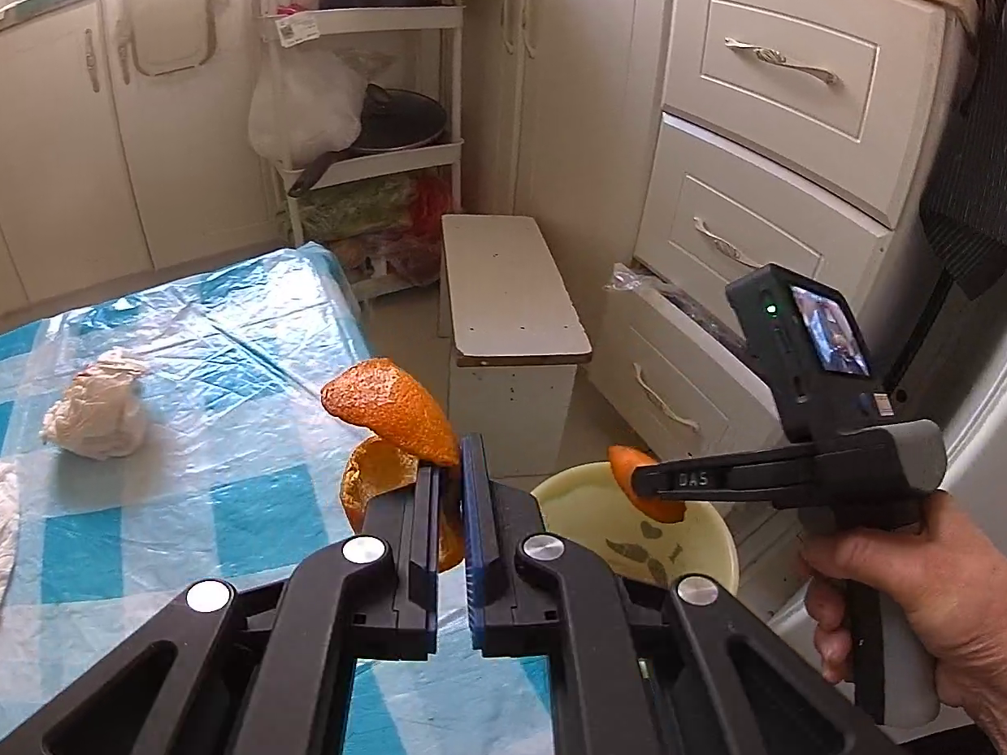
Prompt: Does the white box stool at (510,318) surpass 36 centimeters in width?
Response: no

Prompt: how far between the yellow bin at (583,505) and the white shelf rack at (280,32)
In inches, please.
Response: Roughly 30.0 inches in a straight line.

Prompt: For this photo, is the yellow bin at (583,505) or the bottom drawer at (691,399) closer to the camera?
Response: Pretty sure it's the yellow bin.

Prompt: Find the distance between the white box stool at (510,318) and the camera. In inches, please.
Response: Depth: 25.2 inches.

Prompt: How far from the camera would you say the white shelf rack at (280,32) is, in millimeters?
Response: Maybe 644 millimeters.

